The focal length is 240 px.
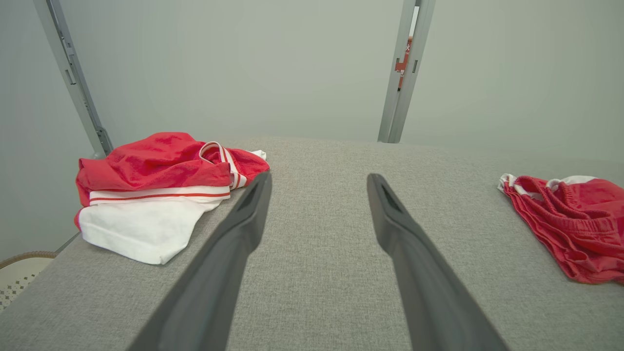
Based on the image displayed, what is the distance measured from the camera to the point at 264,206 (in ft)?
0.30

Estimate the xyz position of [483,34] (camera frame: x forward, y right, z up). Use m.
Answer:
(0.629, 0.469, 0.363)

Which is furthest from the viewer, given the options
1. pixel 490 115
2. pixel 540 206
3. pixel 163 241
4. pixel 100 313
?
pixel 490 115

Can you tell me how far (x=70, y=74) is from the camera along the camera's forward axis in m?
0.54

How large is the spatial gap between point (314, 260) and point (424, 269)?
0.598 feet

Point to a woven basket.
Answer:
(19, 268)

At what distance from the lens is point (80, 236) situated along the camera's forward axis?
0.862 feet

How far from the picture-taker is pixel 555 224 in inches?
9.87

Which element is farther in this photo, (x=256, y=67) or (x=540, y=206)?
(x=256, y=67)

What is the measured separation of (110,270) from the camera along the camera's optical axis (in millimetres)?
218

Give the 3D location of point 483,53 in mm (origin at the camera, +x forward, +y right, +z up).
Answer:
(653, 484, 322)

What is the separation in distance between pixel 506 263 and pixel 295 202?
0.766 ft

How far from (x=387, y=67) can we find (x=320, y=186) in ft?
1.71

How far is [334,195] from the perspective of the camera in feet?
1.03

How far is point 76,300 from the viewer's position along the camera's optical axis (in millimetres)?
192

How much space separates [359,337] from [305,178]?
0.21 m

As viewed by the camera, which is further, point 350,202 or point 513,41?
point 513,41

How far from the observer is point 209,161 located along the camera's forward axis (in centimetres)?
32.3
